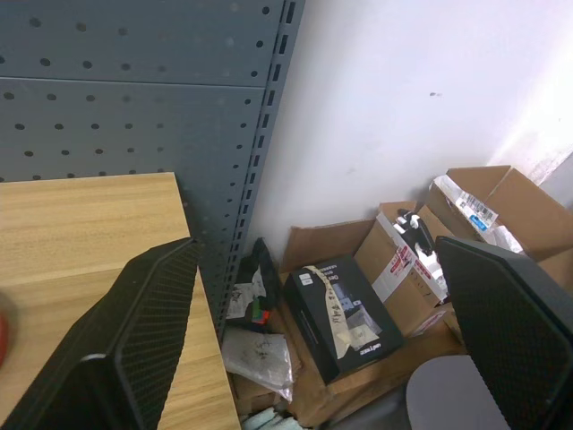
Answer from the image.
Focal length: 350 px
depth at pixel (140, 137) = 335 mm
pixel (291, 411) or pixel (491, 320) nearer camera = pixel (491, 320)
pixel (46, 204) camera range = 304 mm
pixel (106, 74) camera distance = 283 mm
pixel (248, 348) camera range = 854 mm
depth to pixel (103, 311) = 66 mm
